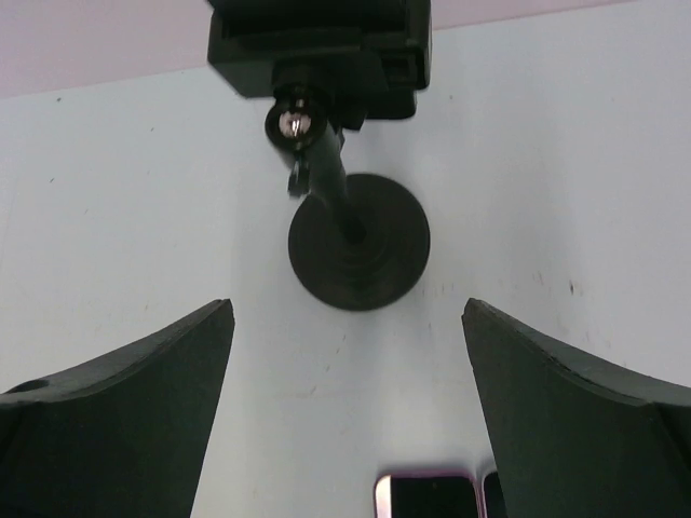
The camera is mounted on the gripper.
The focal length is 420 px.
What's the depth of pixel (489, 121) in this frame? 34.5 cm
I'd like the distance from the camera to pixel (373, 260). 31.7 cm
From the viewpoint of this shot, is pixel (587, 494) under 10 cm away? yes
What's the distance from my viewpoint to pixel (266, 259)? 35.0 cm
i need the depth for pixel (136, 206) 38.5 cm
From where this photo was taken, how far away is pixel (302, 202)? 34.2 cm
